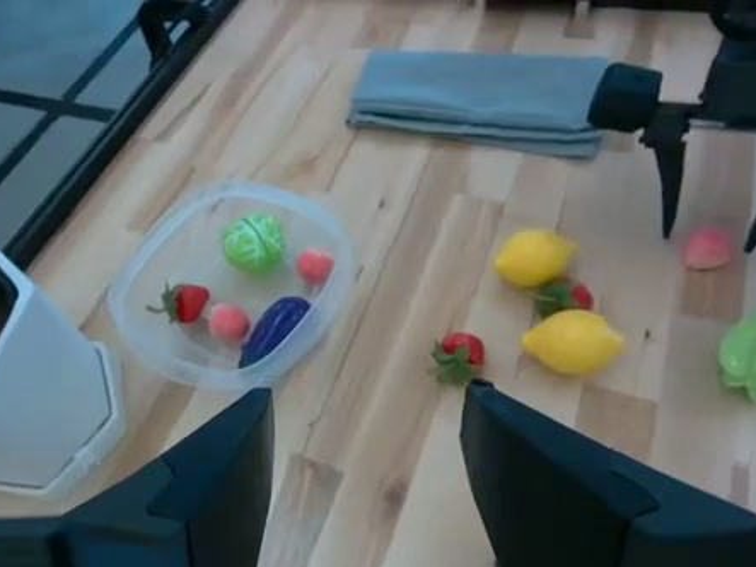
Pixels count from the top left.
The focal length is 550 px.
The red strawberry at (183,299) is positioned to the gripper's left.
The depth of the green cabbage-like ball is 43.5 centimetres.
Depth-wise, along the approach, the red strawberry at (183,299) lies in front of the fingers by 31.2 centimetres.
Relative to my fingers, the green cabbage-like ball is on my left.
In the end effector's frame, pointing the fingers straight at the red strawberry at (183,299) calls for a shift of 11.2 centimetres to the left and 8.2 centimetres down.
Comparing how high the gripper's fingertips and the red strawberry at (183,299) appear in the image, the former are lower.
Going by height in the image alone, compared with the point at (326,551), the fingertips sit higher.
